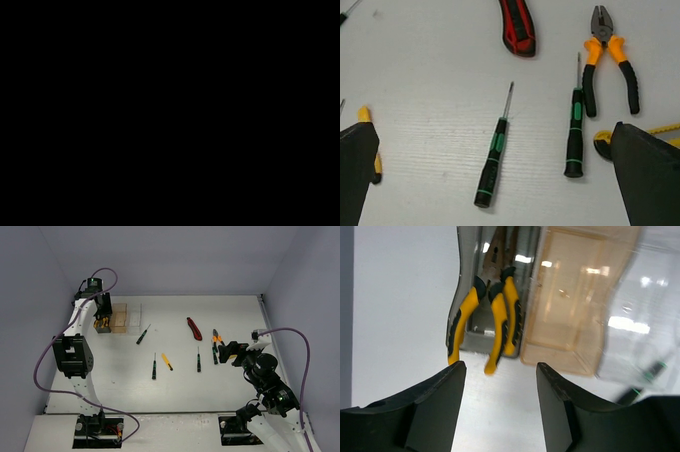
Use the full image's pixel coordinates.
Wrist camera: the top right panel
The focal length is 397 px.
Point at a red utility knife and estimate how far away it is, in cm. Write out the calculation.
Position in the image: (515, 10)
Edge pixels: (501, 11), (527, 7)
Apparent span = sqrt((527 - 501)^2 + (11 - 7)^2) = 26 px
Real span ≈ 3.2 cm
Depth = focal length * real span / apparent span = 397 * 3.2 / 26 = 48.9 cm
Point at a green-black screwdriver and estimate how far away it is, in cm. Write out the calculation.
Position in the image: (495, 163)
Edge pixels: (481, 207), (513, 85)
Apparent span = sqrt((513 - 481)^2 + (207 - 85)^2) = 126 px
Real span ≈ 14.1 cm
Depth = focal length * real span / apparent span = 397 * 14.1 / 126 = 44.4 cm
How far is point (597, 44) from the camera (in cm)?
44.1
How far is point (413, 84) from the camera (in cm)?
49.6
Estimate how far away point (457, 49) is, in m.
0.505
